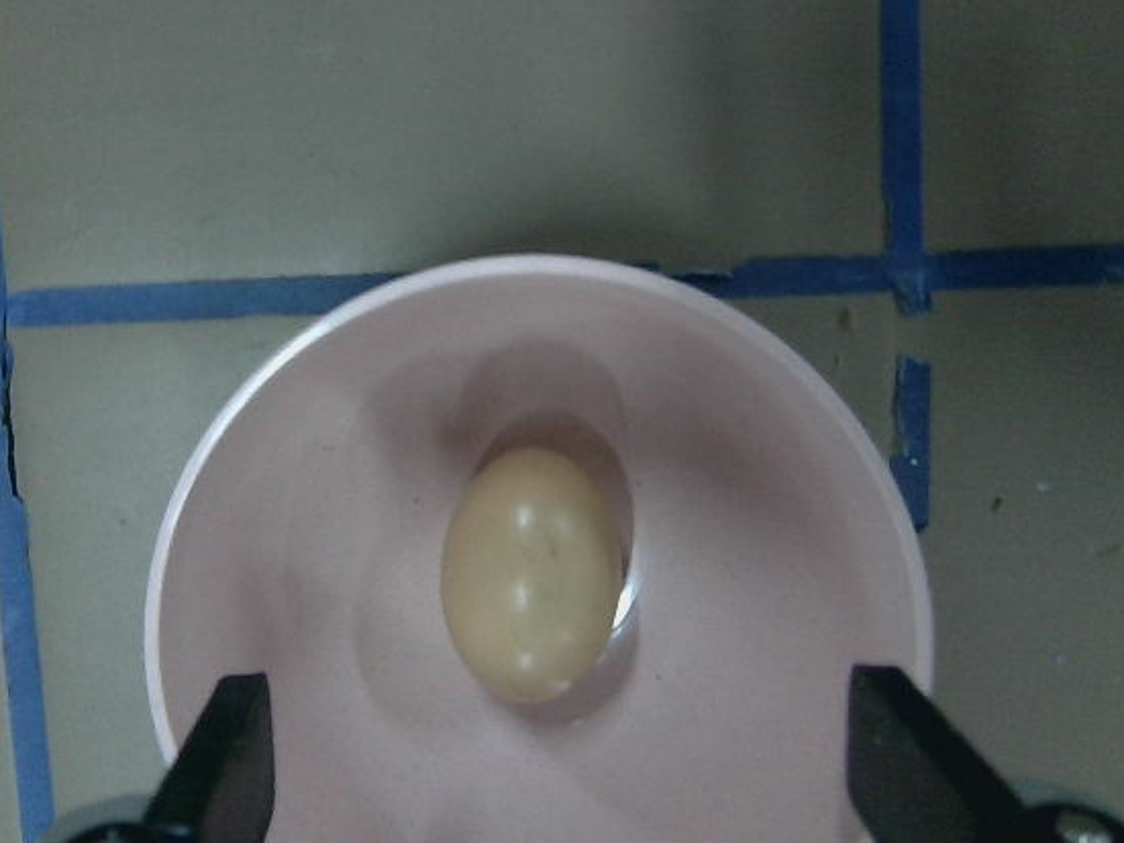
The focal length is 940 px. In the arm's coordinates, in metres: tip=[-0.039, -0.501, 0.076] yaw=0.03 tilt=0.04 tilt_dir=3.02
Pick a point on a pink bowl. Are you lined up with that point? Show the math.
Pink bowl: pixel (774, 568)
Spot straight below the gripper: (545, 609)
Error right in the picture: about 0.051 m
Error up in the picture: about 0.005 m
Picture right, in the arm's axes = (cos(yaw), sin(yaw)) = (cos(0.03), sin(0.03)) = (1.000, 0.030)
Picture up, in the arm's axes = (-sin(yaw), cos(yaw)) = (-0.030, 1.000)
Move = error right * picture right + error up * picture up = 0.051 * (1.000, 0.030) + 0.005 * (-0.030, 1.000) = (0.051, 0.007) m
Target = tip + move = (-0.039, -0.501) + (0.051, 0.007) = (0.012, -0.494) m
Length of the move = sqrt(0.051^2 + 0.007^2) = 0.051 m
Lined up (within 0.02 m)? 0.051 >= 0.02, so no
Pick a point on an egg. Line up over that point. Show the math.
Egg: pixel (535, 548)
Spot straight below the gripper: (545, 609)
Error right in the picture: about -0.002 m
Error up in the picture: about 0.012 m
Picture right, in the arm's axes = (cos(yaw), sin(yaw)) = (cos(0.03), sin(0.03)) = (1.000, 0.030)
Picture up, in the arm's axes = (-sin(yaw), cos(yaw)) = (-0.030, 1.000)
Move = error right * picture right + error up * picture up = -0.002 * (1.000, 0.030) + 0.012 * (-0.030, 1.000) = (-0.002, 0.012) m
Target = tip + move = (-0.039, -0.501) + (-0.002, 0.012) = (-0.041, -0.489) m
Length of the move = sqrt((-0.002)^2 + 0.012^2) = 0.012 m
Already lined up (within 0.02 m)? 0.012 < 0.02, so yes
